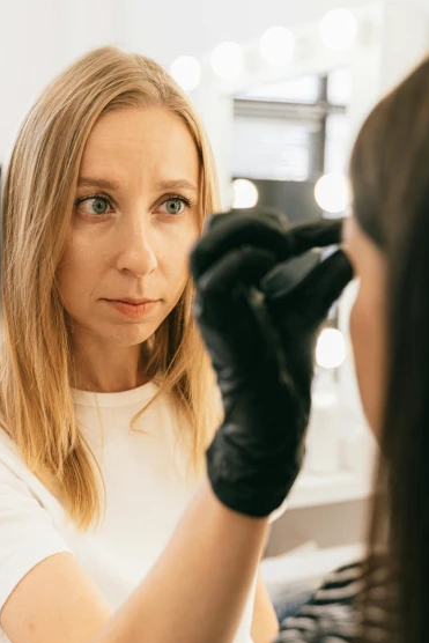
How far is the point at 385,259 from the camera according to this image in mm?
396

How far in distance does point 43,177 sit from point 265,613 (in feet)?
1.76

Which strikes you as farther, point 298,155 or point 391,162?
point 298,155

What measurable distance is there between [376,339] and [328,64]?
51.6 inches

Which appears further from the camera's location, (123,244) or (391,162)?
(123,244)

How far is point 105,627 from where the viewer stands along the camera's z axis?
0.52 metres

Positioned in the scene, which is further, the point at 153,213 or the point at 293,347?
the point at 153,213

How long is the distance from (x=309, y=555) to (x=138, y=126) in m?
0.91

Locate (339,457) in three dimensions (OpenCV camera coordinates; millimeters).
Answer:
(266, 289, 1680)

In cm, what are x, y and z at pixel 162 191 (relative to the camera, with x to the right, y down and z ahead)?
(-5, -13, 81)

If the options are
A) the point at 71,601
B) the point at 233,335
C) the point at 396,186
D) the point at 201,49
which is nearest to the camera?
the point at 396,186

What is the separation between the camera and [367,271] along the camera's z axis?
1.35 feet

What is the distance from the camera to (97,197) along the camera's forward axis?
0.78 metres

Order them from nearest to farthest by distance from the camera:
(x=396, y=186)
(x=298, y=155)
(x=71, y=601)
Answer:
1. (x=396, y=186)
2. (x=71, y=601)
3. (x=298, y=155)

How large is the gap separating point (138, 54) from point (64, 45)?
5.79 feet

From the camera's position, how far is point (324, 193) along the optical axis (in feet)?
5.48

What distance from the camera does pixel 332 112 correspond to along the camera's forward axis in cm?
163

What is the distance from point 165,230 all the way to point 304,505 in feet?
3.13

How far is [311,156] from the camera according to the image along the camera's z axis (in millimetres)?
1667

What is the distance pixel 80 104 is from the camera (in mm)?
757

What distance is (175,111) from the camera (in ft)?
2.69

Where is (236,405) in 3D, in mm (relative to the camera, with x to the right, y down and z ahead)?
(13, 51, 479)

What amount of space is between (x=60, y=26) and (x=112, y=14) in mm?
193
